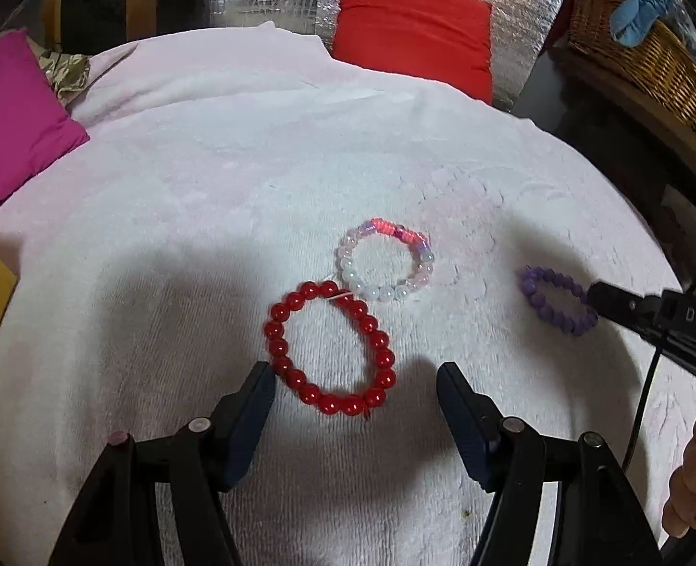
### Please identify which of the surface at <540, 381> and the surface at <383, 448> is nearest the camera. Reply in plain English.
Weighing the surface at <540, 381> against the surface at <383, 448> for camera distance, the nearer is the surface at <383, 448>.

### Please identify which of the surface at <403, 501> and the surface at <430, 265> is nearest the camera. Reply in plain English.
Weighing the surface at <403, 501> against the surface at <430, 265> for camera distance, the nearer is the surface at <403, 501>.

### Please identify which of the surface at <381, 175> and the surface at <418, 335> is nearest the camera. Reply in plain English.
Weighing the surface at <381, 175> against the surface at <418, 335> for camera distance, the nearer is the surface at <418, 335>.

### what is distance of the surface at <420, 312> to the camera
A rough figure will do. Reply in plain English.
By my estimate, the surface at <420, 312> is 14 cm from the camera.

